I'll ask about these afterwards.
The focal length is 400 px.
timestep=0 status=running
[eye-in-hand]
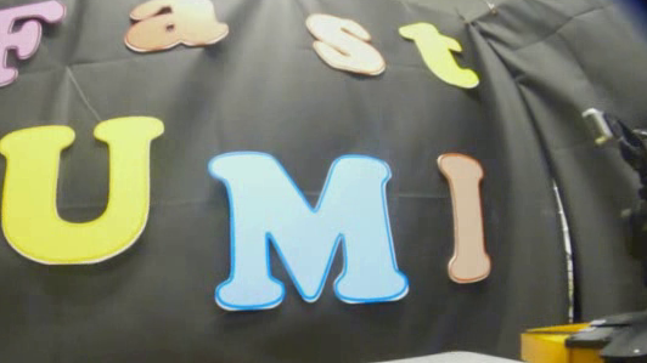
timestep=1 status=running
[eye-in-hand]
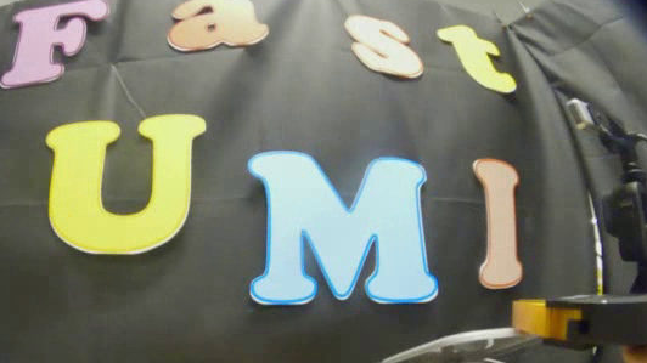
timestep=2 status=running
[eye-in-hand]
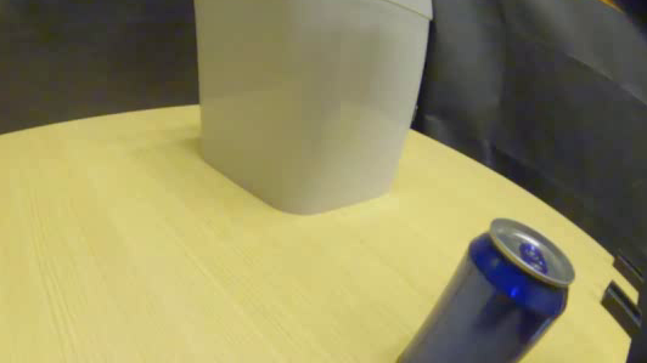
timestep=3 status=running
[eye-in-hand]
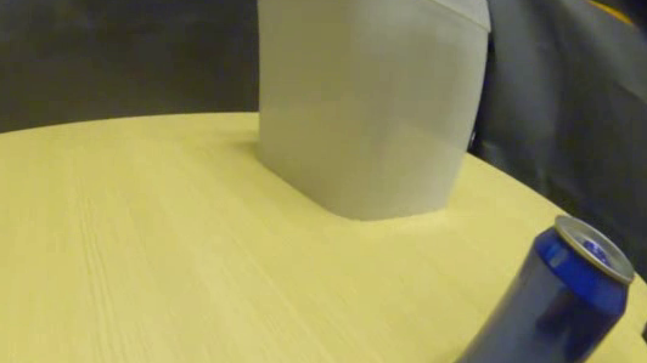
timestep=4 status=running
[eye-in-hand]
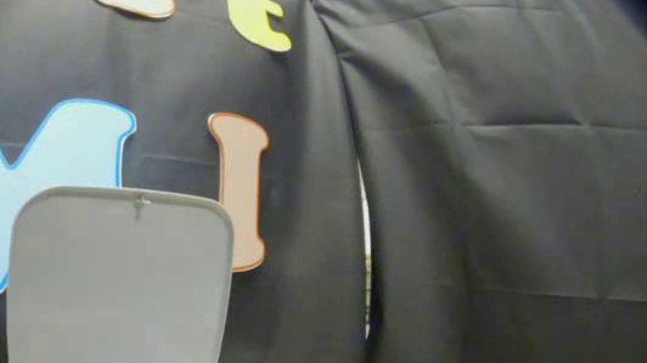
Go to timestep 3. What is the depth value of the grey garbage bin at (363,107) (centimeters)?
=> 33.4
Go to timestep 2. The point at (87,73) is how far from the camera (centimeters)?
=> 59.3
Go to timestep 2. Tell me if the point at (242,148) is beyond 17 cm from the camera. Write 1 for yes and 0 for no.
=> 1
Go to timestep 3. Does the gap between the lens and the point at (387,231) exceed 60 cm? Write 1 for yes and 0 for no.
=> 0
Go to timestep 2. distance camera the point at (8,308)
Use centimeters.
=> 17.7
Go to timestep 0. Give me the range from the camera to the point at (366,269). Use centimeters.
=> 83.8
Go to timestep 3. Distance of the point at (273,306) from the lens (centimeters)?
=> 22.9
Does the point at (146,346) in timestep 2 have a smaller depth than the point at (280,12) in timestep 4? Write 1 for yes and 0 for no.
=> 1
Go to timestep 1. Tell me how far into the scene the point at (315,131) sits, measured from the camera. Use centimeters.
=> 93.1
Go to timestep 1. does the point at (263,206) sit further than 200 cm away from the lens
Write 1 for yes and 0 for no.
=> 0
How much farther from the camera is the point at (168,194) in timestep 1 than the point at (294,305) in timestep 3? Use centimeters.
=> 53.7
